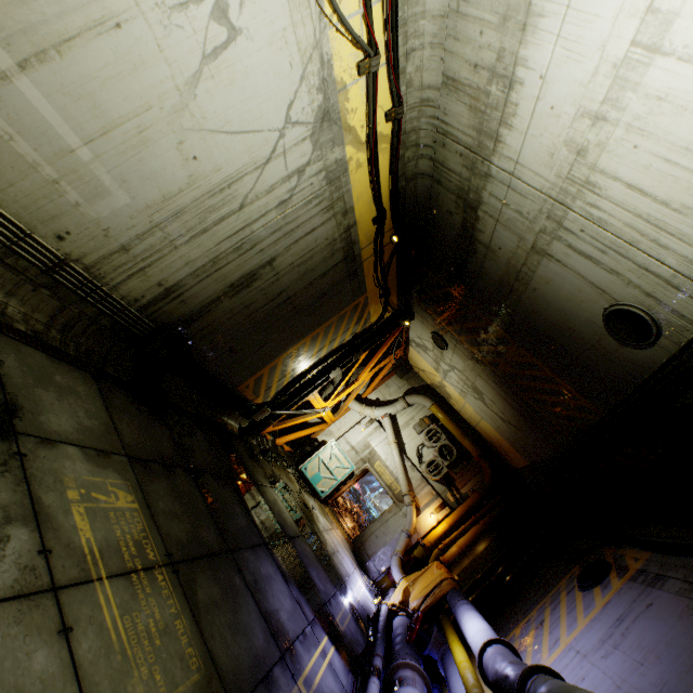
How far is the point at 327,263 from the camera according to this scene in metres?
7.84

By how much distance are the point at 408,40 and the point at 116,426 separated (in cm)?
713

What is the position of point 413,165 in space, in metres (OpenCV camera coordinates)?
(1.39, -3.79, 7.25)

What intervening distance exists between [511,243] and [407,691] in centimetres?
819

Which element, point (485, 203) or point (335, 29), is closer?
point (335, 29)

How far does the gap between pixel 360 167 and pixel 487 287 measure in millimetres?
4016

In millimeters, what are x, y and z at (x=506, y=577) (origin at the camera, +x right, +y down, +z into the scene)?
(4887, 7073, 10602)

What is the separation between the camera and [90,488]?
3.58m

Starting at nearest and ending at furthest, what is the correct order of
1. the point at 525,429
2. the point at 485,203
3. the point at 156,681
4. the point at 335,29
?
the point at 156,681
the point at 335,29
the point at 485,203
the point at 525,429

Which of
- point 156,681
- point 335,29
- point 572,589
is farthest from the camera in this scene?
point 572,589

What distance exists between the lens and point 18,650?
84.6 inches

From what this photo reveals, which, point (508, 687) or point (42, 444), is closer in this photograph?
point (42, 444)

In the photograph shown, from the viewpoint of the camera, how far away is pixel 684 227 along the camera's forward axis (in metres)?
4.22

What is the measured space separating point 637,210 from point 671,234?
0.50m

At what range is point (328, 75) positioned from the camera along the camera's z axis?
4.92m

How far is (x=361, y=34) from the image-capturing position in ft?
15.8

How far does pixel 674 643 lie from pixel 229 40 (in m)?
9.31

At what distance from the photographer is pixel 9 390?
3508 mm

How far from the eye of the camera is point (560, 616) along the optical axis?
6.92 metres

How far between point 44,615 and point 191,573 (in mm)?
1890

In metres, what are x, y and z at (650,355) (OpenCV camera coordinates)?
(5.01, 0.15, 5.72)

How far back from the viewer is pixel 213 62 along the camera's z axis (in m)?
4.00
